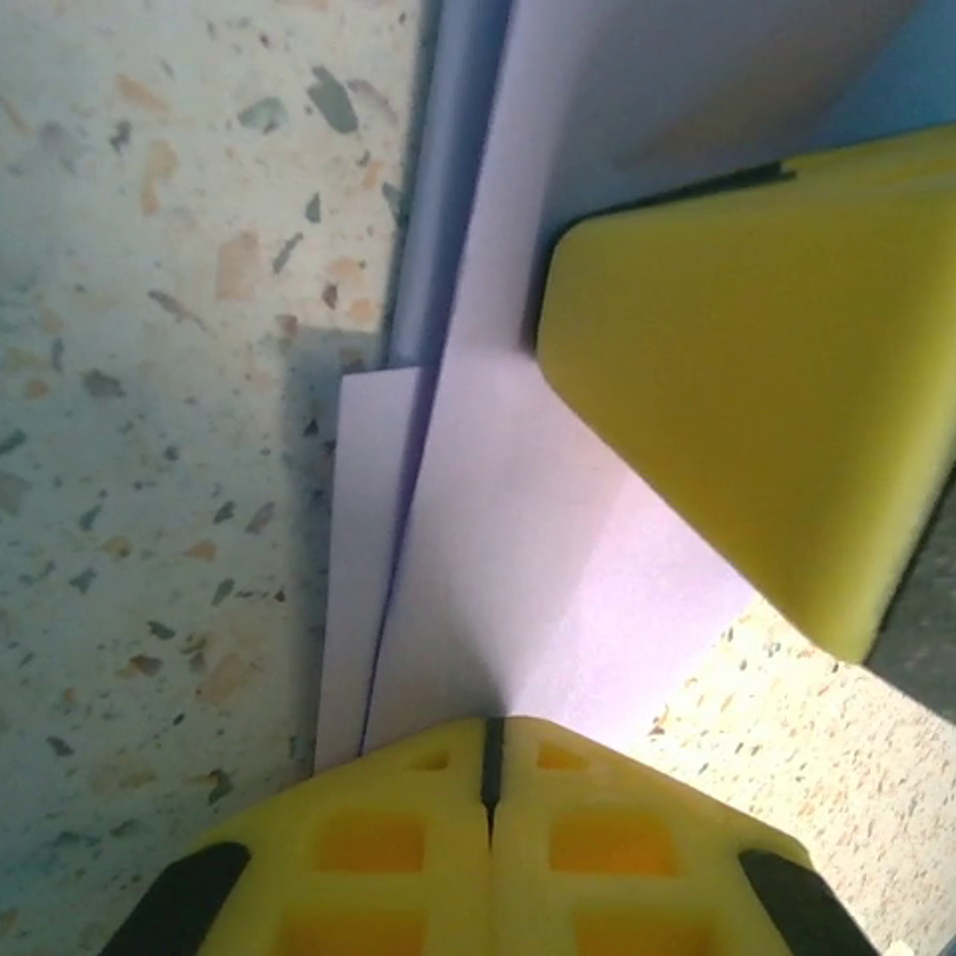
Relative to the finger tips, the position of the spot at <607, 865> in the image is lower.
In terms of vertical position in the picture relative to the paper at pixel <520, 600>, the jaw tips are further down.
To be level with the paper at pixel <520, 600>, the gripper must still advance 0.6 cm.
